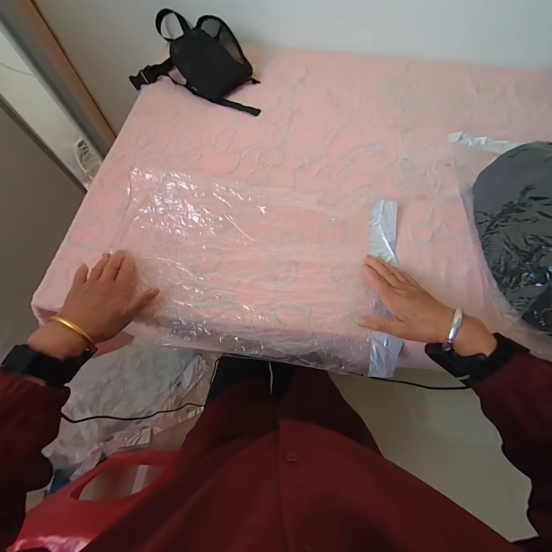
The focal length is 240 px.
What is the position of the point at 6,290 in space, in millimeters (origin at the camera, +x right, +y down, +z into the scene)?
(-979, 53, 889)

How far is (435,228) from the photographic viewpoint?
0.449 m

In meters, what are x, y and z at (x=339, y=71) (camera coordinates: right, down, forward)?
(0.164, -0.527, 0.629)

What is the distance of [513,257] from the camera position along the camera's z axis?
0.343 meters

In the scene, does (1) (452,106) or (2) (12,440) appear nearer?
(2) (12,440)

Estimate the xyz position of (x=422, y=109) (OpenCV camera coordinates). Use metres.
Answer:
(0.355, -0.403, 0.590)

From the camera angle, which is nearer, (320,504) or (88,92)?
(320,504)

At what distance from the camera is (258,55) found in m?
0.645

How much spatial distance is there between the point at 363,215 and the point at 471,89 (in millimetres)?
532

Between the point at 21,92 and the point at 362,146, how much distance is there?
3.940 feet

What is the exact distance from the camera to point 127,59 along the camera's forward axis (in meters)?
0.805

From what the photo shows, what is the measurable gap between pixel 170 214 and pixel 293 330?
28.6 centimetres

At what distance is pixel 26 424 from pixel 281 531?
0.827 feet

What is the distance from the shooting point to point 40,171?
1017mm

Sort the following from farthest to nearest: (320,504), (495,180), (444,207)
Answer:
(444,207)
(495,180)
(320,504)

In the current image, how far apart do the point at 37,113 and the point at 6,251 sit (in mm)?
541

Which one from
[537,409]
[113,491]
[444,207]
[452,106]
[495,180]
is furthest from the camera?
[113,491]

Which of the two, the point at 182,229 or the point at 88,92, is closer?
the point at 182,229

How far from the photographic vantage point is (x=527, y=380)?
250mm

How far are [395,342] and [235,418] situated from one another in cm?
33.4

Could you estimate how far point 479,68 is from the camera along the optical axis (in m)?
0.653

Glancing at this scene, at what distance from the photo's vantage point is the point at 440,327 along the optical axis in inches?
11.87

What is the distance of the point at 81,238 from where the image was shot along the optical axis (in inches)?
16.38
